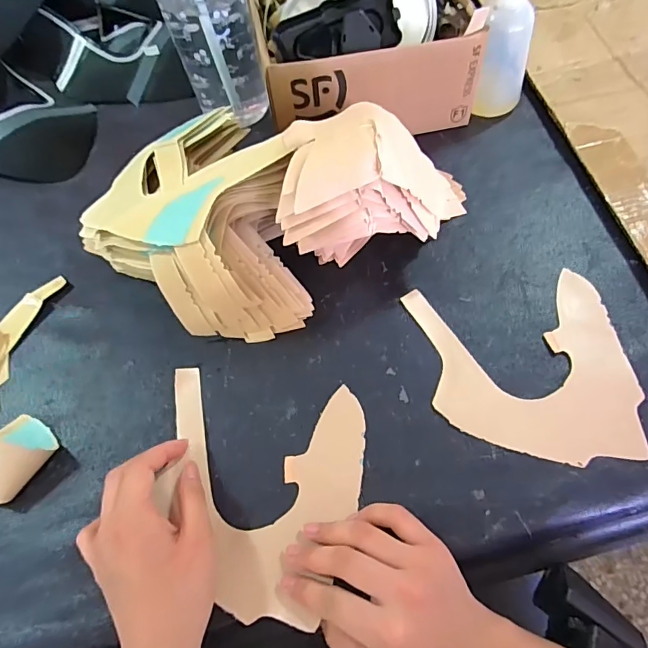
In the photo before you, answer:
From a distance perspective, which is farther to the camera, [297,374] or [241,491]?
[297,374]

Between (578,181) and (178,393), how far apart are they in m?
0.419

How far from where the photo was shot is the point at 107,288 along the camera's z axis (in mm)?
435

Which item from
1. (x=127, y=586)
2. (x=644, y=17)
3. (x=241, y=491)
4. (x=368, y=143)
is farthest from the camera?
(x=644, y=17)

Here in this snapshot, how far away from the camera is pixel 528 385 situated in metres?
0.347

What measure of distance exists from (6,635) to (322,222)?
1.128ft

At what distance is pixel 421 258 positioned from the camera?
412 mm

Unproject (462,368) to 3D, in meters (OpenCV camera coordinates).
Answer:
(0.113, 0.036, 0.358)

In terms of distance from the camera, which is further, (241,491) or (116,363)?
(116,363)

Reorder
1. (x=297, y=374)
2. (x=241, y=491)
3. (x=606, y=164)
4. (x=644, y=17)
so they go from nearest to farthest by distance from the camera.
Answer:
(x=241, y=491), (x=297, y=374), (x=606, y=164), (x=644, y=17)

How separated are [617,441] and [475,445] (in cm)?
10.2

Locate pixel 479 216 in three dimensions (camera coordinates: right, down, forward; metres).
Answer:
(0.151, -0.103, 0.429)

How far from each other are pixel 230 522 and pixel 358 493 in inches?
3.60

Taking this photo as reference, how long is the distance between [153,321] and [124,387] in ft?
0.202

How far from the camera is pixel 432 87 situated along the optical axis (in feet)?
1.427

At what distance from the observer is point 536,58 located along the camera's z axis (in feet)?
1.664

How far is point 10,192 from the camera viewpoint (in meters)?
0.494

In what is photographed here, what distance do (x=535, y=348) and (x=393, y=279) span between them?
13.3cm

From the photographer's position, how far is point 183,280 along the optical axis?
1.166 feet

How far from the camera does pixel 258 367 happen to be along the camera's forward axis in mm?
381

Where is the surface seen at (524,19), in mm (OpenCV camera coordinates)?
(193, -290, 424)

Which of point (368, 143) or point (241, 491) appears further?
point (241, 491)

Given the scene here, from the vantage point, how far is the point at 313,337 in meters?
0.387
